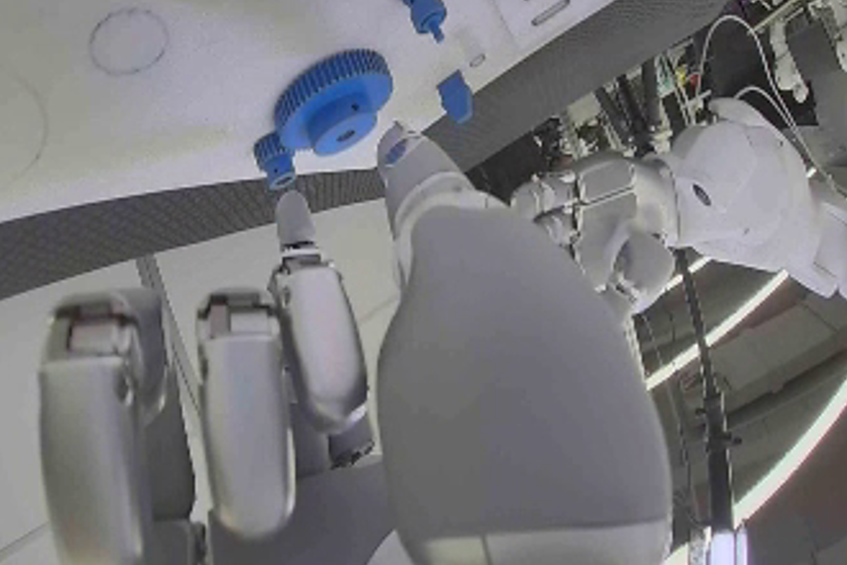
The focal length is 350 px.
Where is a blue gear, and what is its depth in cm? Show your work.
Pixel: (334, 104)
Opposite edges: (277, 133), (387, 78)
Size in the image = √((387 - 277)² + (133 - 78)²) = 123 px
Physical size ≈ 5.7 cm
Distance = focal length × physical size / size in the image = 350 × 5.7 / 123 = 16.2 cm
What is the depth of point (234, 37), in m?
0.103
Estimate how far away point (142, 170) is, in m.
0.141
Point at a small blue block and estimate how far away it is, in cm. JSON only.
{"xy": [455, 93], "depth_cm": 22.0}
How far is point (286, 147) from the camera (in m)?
0.173
